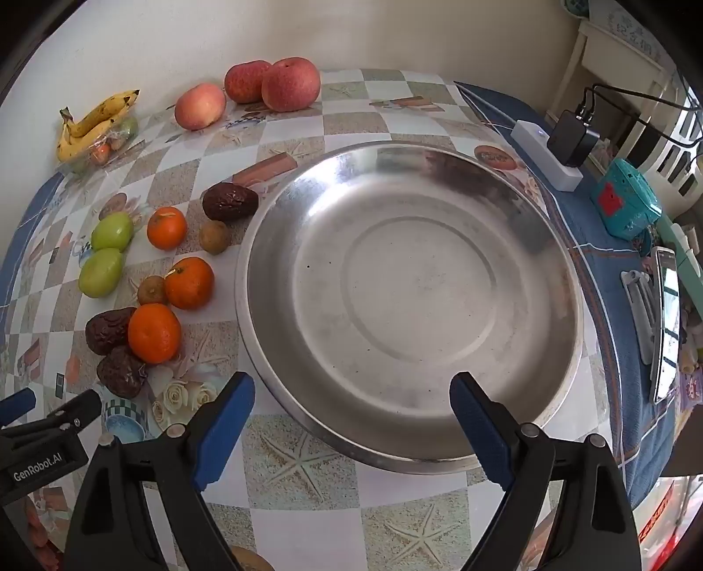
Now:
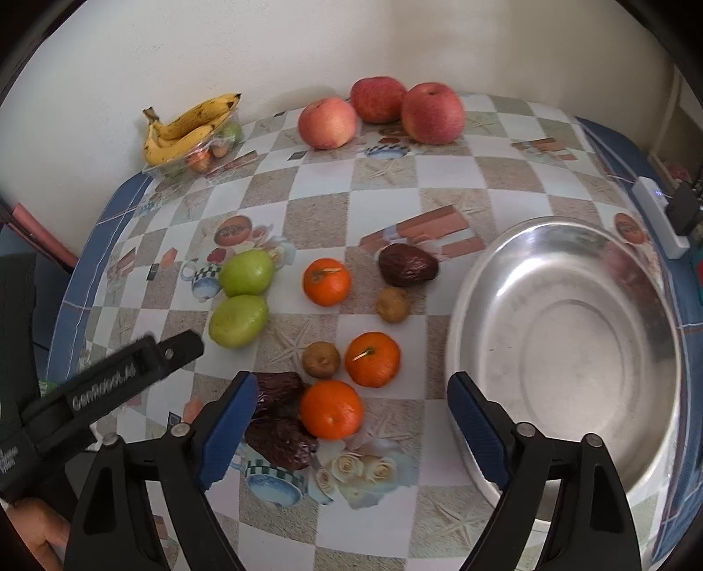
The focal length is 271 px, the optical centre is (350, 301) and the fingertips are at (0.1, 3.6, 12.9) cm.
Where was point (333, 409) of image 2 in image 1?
[146, 323]
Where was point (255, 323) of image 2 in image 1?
[111, 270]
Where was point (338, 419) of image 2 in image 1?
[152, 334]
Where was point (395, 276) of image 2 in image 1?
[211, 208]
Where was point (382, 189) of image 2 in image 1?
[228, 150]
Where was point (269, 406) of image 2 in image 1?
[112, 338]
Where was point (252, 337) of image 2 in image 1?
[111, 285]
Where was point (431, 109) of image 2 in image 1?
[282, 79]
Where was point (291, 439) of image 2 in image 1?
[121, 363]
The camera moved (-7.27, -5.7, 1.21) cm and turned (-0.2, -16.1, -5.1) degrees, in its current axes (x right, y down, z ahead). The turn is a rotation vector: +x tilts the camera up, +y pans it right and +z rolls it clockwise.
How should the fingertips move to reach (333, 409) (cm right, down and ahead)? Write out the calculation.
Same point in image 1: (146, 323)
Lens distortion: significant, but it mostly cancels in the depth
With the camera's turn undone = (146, 323) rotated by (0.2, 16.1, 5.1) degrees = (246, 306)
Disparity in y = 306 − 409 = -103 px
Pixels from centre = 306 − 301 = 5 px
Depth = (focal length × move down − pixels from centre × move ahead) / disparity = (271 × (-5.7) − 5 × 1.21) / (-103) = (-1544.7 − 6.05) / (-103) = -1550.75 / (-103) = 15.1 cm
Right of the camera ≈ -1.0 cm
Down from the camera ≈ 6.3 cm
Offset = (right, down, depth) − fingertips = (-1.0, 6.3, 15.1) − (0.1, 3.6, 12.9) = (-1.1, 2.7, 2.2) cm
Between the fingers? no
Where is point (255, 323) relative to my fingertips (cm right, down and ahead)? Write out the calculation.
Same point in image 1: (111, 270)
Lens distortion: too large to triangulate
Depth ≈ 18.8 cm
Right of the camera ≈ -6.9 cm
Down from the camera ≈ 1.5 cm
Offset = (right, down, depth) − fingertips = (-6.9, 1.5, 18.8) − (0.1, 3.6, 12.9) = (-7.0, -2.1, 5.9) cm
Between the fingers? no
